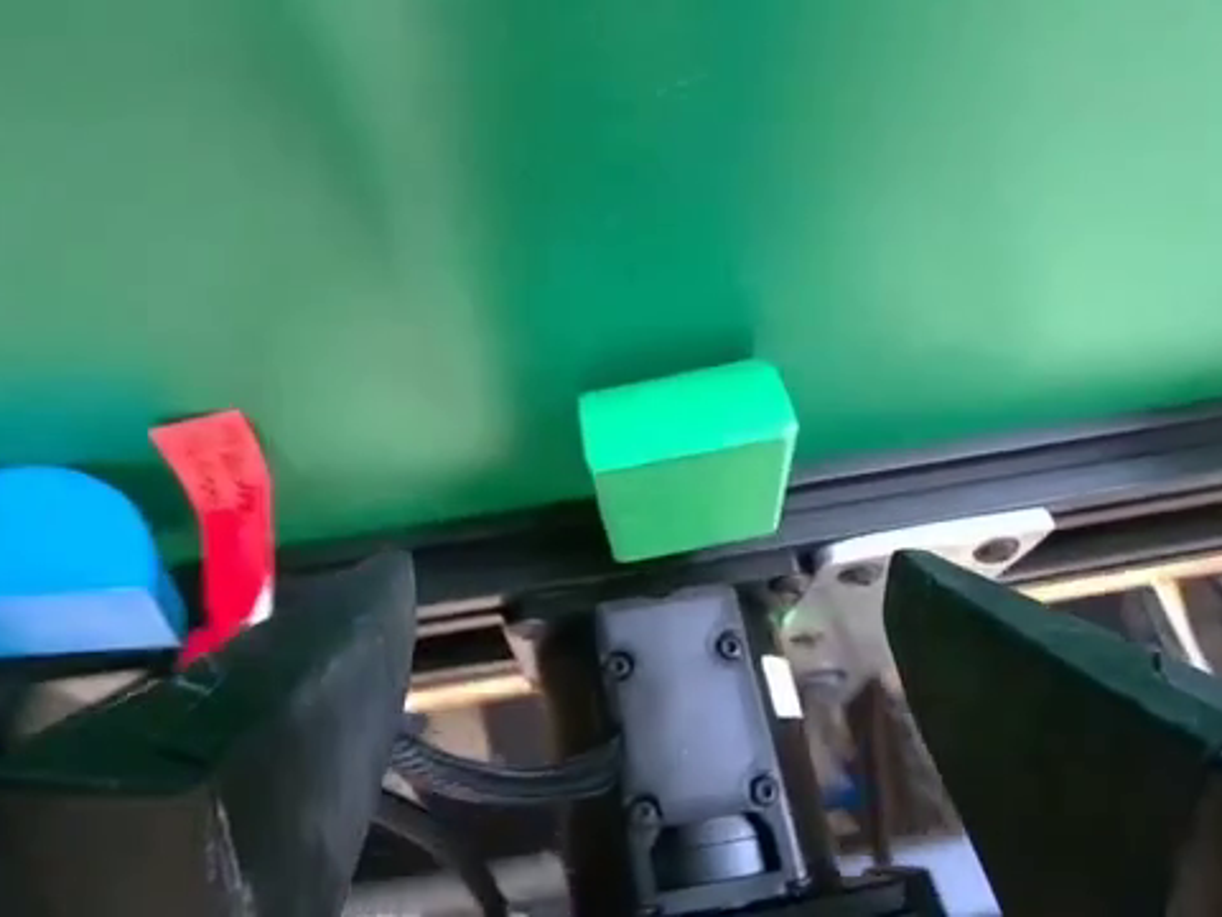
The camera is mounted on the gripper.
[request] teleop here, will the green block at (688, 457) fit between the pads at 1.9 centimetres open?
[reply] No
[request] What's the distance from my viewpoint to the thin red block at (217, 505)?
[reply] About 14.4 centimetres
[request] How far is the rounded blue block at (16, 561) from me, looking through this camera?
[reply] About 13.0 centimetres
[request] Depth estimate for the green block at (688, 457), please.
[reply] About 13.8 centimetres
